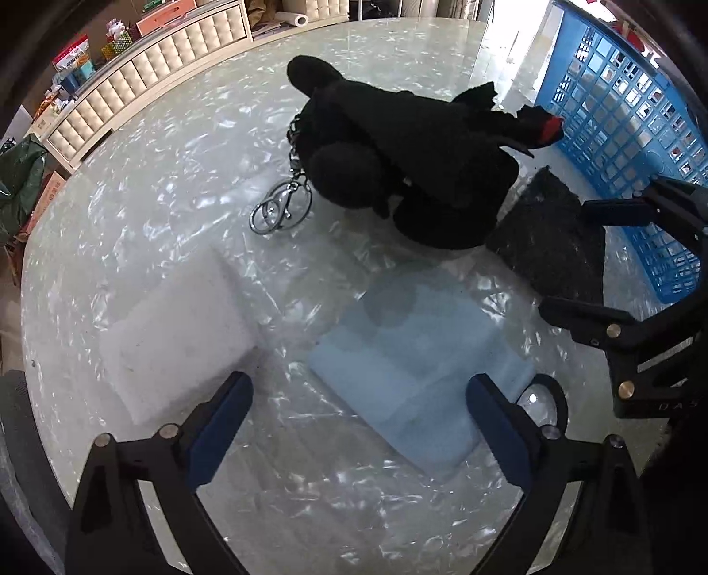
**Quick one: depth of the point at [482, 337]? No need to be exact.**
It's roughly 0.11 metres from the lens.

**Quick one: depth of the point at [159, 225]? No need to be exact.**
It's roughly 0.13 metres from the lens.

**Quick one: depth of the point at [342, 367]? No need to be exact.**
It's roughly 0.11 metres from the lens.

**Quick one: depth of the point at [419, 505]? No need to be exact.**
It's roughly 0.10 metres from the lens.

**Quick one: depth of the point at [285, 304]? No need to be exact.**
It's roughly 0.12 metres from the lens.

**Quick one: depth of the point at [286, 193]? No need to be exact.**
It's roughly 0.13 metres from the lens.

